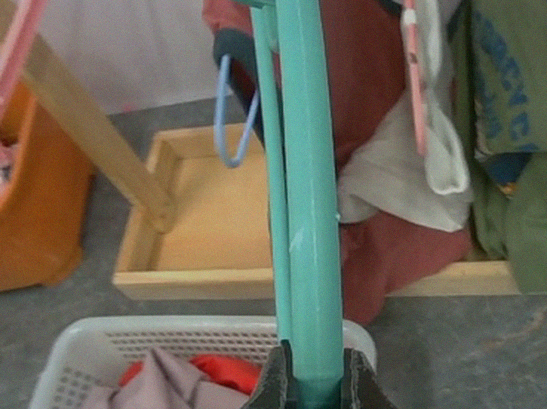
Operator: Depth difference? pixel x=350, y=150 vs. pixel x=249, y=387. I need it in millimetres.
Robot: 89
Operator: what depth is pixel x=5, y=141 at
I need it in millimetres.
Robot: 929
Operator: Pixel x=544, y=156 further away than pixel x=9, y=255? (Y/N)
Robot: N
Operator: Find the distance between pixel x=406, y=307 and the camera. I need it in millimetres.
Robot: 639
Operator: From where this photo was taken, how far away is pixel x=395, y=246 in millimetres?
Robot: 586
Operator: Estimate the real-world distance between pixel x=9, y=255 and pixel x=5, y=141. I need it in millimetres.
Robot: 266
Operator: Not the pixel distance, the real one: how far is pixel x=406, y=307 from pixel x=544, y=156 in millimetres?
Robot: 248
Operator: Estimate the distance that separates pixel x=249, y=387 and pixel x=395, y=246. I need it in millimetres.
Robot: 203
